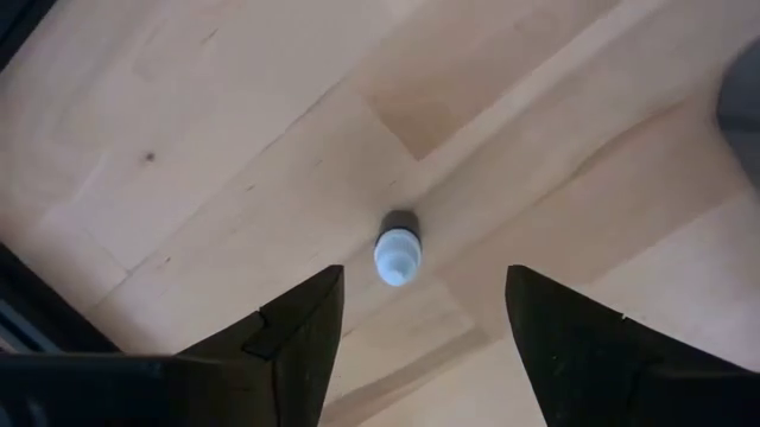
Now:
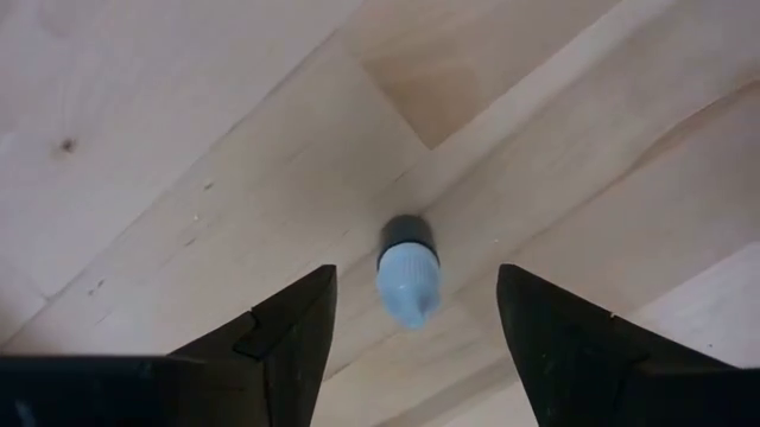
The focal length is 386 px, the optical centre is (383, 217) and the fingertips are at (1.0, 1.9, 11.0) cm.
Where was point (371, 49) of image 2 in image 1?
[372, 87]
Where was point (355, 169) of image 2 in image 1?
[360, 175]
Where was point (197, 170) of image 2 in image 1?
[241, 176]
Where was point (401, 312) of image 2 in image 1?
[393, 287]
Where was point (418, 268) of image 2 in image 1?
[406, 250]
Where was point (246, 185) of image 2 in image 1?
[277, 188]
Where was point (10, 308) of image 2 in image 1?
[101, 279]
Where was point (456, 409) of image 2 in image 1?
[439, 369]
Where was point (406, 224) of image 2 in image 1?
[399, 217]
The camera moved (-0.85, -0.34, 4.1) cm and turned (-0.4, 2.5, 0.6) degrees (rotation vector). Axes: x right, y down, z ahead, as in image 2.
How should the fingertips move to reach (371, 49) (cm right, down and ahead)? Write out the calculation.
In image 1: (372, 87)
Lens distortion: small
With the camera's turn undone = (372, 87) rotated by (0.4, -2.5, -0.6) degrees = (354, 84)
Disparity in y = 84 - 49 = 35 px
Pixels from centre = 84 - 217 = -133 px
Depth = (focal length * move down - pixels from centre * move ahead) / disparity = (386 * (-0.34) - (-133) * 4.1) / 35 = (-131.24 - (-545.3)) / 35 = 414.06 / 35 = 11.8 cm
Right of the camera = (x - centre x) * depth / focal length = (371 - 383) * 11.8 / 386 = -0.4 cm
Down from the camera = (y - centre y) * depth / focal length = (49 - 217) * 11.8 / 386 = -5.1 cm
From the fingertips = (right, down, depth) - fingertips = (-0.4, -5.1, 11.8) - (1.0, 1.9, 11.0) = (-1.4, -7.0, 0.8) cm
Between the fingers? no
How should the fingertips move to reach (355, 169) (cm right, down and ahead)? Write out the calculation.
In image 1: (360, 175)
Lens distortion: small, but the point shifts too little to triangulate reliably
Estimated depth: about 12.7 cm
Right of the camera = (x - centre x) * depth / focal length = (355 - 383) * 12.7 / 386 = -0.9 cm
Down from the camera = (y - centre y) * depth / focal length = (169 - 217) * 12.7 / 386 = -1.6 cm
From the fingertips = (right, down, depth) - fingertips = (-0.9, -1.6, 12.7) - (1.0, 1.9, 11.0) = (-1.9, -3.5, 1.7) cm
Between the fingers? no
